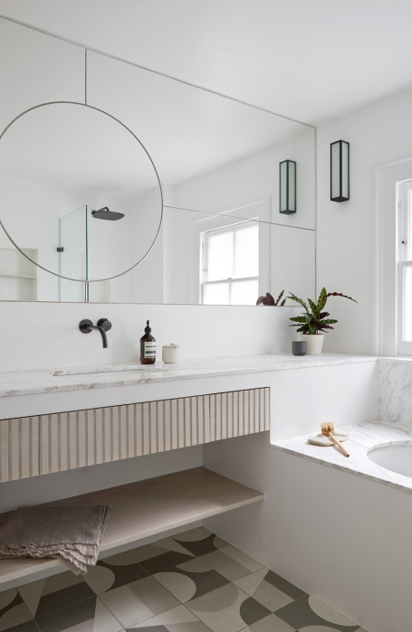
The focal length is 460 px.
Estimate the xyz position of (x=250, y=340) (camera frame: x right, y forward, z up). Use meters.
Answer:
(0.25, 2.59, -0.14)

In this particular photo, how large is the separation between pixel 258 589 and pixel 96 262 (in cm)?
152

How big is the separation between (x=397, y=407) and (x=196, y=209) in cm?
148

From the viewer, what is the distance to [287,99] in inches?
99.5

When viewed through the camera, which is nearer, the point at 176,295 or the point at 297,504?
the point at 297,504

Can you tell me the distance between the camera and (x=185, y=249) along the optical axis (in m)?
2.31

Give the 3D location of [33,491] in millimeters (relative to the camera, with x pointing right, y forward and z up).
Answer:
(-713, 1902, -724)

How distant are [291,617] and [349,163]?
2339 mm

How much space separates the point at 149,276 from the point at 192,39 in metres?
1.05

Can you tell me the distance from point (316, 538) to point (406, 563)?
38 cm

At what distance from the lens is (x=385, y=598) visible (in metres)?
1.54

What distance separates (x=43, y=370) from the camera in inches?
73.5

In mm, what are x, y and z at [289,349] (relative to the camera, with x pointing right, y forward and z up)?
(504, 2775, -202)

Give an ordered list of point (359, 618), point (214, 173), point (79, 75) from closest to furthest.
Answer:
point (359, 618) → point (79, 75) → point (214, 173)

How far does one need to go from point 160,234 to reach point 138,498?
122 cm

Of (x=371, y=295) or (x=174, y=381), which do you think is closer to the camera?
(x=174, y=381)

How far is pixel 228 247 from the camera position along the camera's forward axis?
98.0 inches

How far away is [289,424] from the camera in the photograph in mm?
2070

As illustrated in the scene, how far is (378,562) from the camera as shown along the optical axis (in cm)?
156

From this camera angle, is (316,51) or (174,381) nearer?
(174,381)

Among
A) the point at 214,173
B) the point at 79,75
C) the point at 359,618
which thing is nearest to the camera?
the point at 359,618

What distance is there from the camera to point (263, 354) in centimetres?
262

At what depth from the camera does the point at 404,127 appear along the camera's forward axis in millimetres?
2435
